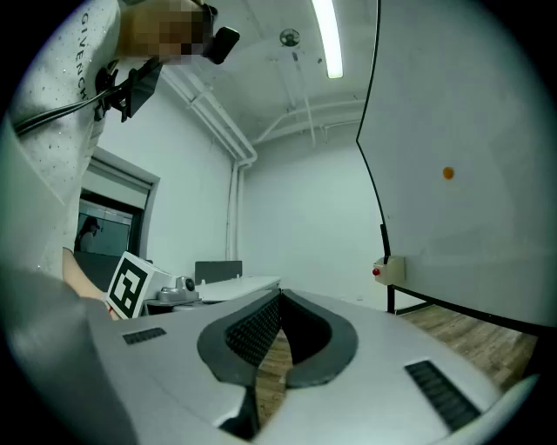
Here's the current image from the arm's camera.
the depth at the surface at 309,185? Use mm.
about 2173 millimetres

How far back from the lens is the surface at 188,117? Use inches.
about 55.9 inches

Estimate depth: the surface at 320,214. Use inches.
about 79.6 inches

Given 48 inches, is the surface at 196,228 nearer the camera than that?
no

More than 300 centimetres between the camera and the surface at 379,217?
no

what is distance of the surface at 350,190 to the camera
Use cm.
about 193.5 centimetres

